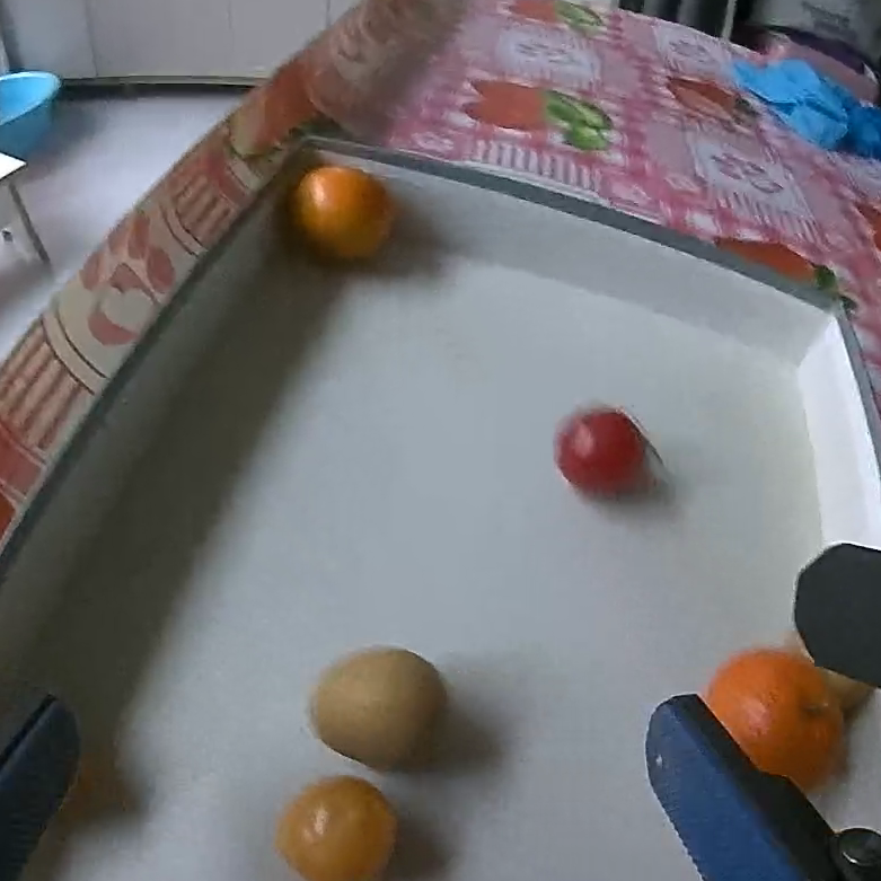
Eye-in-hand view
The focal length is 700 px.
**If the small tan-brown round fruit at column 376, row 703 were stacked directly on top of the small red tomato at column 601, row 454, which way would the small tan-brown round fruit at column 376, row 703 have to shift sideways in the image: right or left?**
Right

**If you cropped rows off the bottom of the photo one at a time, which of the small tan-brown round fruit at column 376, row 703 or the small red tomato at column 601, row 454 would disappear first?**
The small tan-brown round fruit

**Suppose the small tan-brown round fruit at column 376, row 703 is pushed on its right side, camera view. Does it slide toward the larger orange at column 771, row 697?**
No

**Hauling the larger orange at column 771, row 697 over to the small red tomato at column 601, row 454, which side of the larger orange at column 771, row 697 is the trailing side, right or left?**
Right

